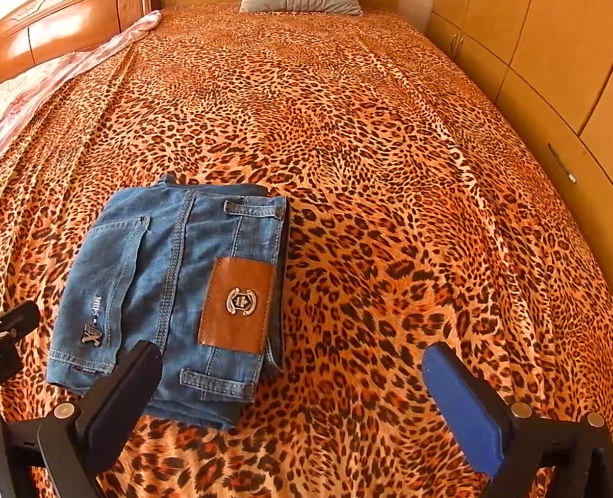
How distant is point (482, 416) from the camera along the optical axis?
0.068m

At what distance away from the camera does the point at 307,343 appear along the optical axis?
27.7cm

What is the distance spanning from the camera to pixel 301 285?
311mm

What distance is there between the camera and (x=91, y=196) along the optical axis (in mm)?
364

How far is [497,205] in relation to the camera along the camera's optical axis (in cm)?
39.9

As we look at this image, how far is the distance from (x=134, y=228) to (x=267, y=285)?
0.148m

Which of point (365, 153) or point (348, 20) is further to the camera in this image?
point (348, 20)

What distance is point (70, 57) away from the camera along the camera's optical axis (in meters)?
1.111

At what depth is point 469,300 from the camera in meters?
0.309

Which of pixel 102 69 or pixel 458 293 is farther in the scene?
pixel 102 69

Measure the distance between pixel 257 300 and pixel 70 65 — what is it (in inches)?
69.75

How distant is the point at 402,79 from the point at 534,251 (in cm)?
47.9

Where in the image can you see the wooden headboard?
(62, 24)

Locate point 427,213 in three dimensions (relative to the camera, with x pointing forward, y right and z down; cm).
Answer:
(37.5, 15.4, -4.6)

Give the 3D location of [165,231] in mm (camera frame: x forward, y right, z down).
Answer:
(270, -131, -17)

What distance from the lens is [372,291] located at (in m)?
0.311

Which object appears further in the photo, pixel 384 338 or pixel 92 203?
pixel 92 203

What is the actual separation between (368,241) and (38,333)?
0.394m
